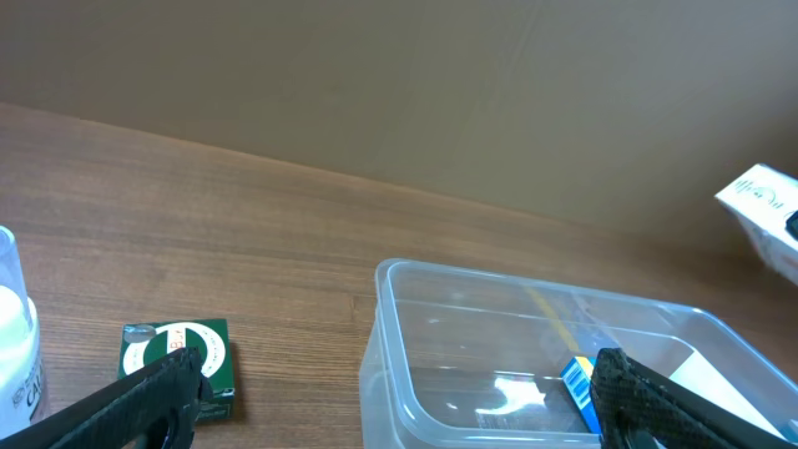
Prompt: If someone accidentally deleted half the image and the part of the green box at (201, 334) survived, which half went, right or left?
Response: Right.

Prompt: Which thirds line could the white bottle at (23, 398) reach without crossing the centre of the frame: right or left?
Response: Left.

